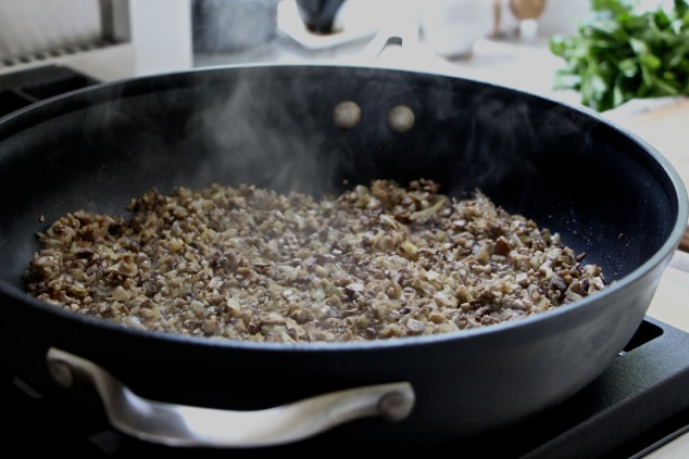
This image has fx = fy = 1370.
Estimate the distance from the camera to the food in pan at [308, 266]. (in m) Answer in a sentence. The camera is separated from the food in pan at [308, 266] by 0.637 metres.
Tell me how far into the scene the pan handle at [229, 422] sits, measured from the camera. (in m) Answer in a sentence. The camera's distance to the pan handle at [229, 422] comes out to 0.431 metres.
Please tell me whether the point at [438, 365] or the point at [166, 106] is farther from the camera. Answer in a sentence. Of the point at [438, 365] and the point at [166, 106], the one sitting further away is the point at [166, 106].
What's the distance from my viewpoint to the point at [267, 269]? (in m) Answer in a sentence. The camera's distance to the point at [267, 269] comes out to 0.629 metres.
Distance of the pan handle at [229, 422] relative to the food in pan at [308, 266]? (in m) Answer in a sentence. Measured in 3D, the distance from the food in pan at [308, 266] to the pan handle at [229, 422] is 0.211 metres.
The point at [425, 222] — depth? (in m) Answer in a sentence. Seen from the camera, the point at [425, 222] lies at a depth of 0.690 metres.
